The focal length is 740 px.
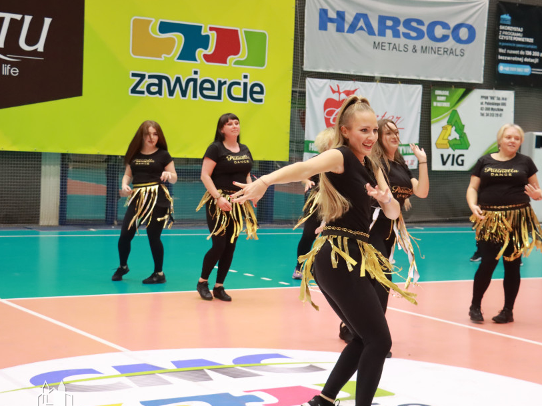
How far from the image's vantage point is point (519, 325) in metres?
6.81

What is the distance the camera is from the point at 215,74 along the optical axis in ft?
42.8

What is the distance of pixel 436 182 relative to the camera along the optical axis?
1532cm

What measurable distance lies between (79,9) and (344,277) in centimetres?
977

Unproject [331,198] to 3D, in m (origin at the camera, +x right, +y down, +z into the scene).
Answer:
(0.31, -0.03, 3.77)

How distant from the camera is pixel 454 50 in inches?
586

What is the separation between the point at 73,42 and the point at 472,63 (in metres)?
7.88

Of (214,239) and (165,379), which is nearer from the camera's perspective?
(165,379)

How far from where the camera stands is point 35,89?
1191cm

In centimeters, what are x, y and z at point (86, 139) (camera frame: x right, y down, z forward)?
(-304, -105, 1227)

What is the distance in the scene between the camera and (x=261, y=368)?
5011 mm

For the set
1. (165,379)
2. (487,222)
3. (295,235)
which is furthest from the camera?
(295,235)

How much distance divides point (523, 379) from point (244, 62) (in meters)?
9.33

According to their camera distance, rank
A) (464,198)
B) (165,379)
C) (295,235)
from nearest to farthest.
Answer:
(165,379) → (295,235) → (464,198)

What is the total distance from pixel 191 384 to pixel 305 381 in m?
0.73

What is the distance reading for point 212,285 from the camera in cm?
848

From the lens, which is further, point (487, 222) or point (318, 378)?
point (487, 222)

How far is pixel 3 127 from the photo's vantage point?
1176cm

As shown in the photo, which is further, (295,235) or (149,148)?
(295,235)

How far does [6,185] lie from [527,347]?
903 centimetres

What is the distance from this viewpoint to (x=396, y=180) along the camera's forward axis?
5.60m

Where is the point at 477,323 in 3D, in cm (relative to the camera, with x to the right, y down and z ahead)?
(190, 111, 681)

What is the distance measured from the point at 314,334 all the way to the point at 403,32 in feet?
31.7
